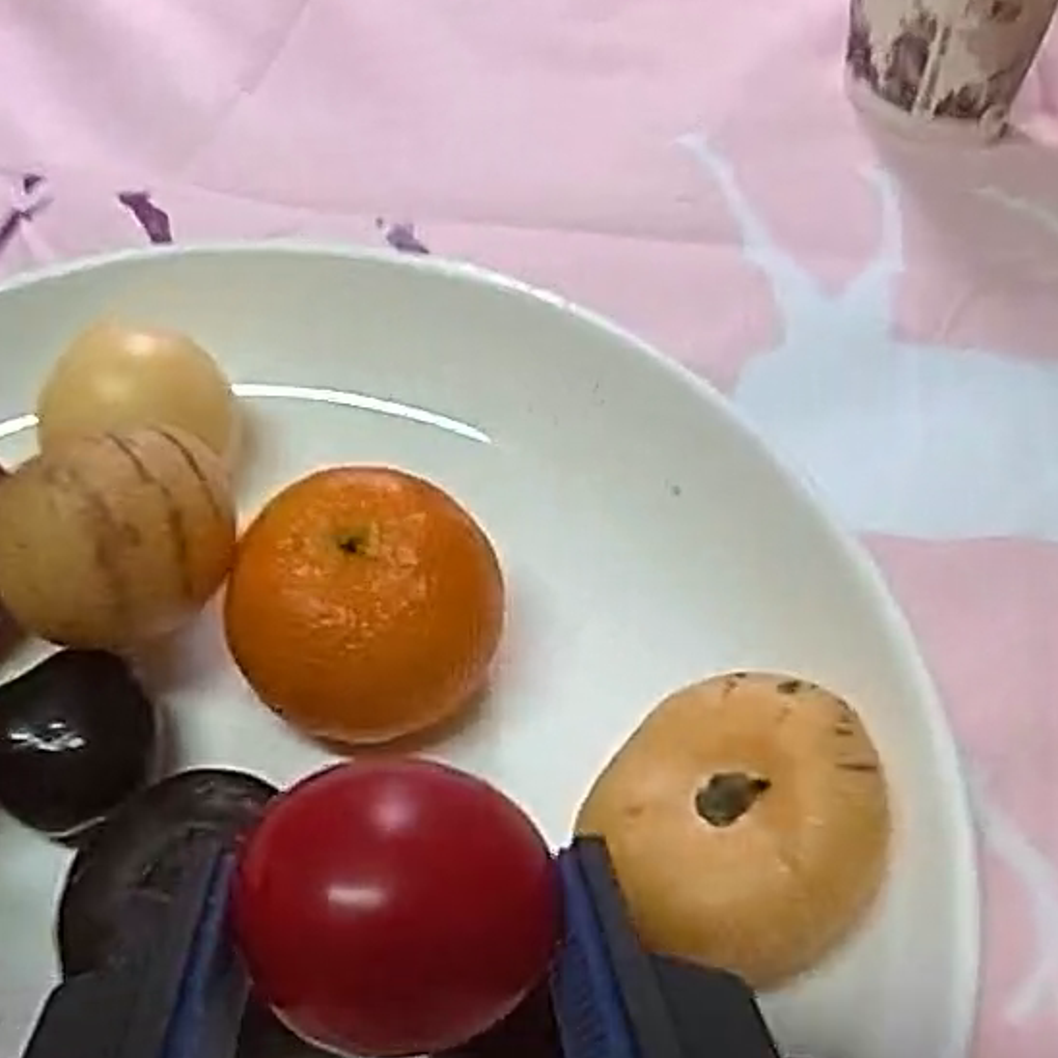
> For someone behind the camera facing the same way, is the orange-yellow fruit seen at column 361, row 591 on their right-hand side?
(a) no
(b) yes
(a)
> In a depth map coloured red for near and blue for far, would the orange-yellow fruit seen at column 361, row 591 be redder than the bright red tomato seen at column 394, row 914?
(a) no
(b) yes
(a)
